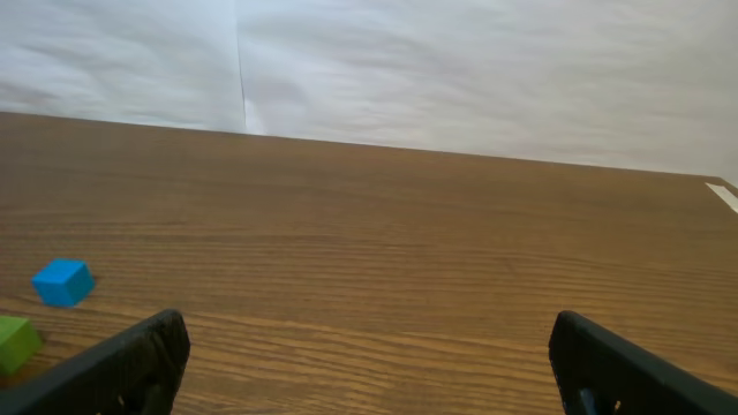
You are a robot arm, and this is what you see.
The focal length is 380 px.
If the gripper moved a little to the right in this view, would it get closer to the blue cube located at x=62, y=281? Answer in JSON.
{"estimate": "no"}
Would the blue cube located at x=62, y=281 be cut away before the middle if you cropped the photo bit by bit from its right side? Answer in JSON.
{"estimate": "no"}
